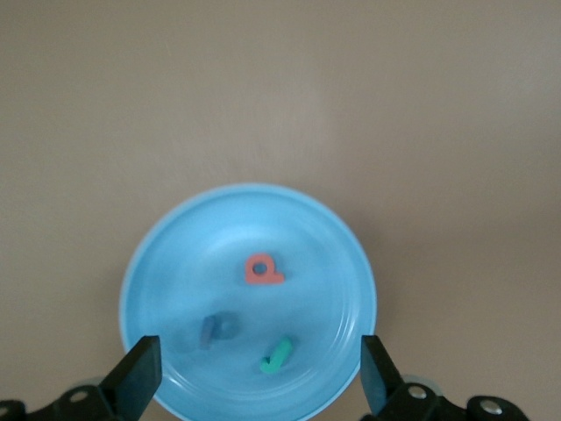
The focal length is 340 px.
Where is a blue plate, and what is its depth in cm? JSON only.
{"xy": [174, 262], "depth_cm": 27.4}
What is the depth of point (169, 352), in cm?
27.5
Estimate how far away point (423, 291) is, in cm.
31.1
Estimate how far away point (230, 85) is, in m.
0.286
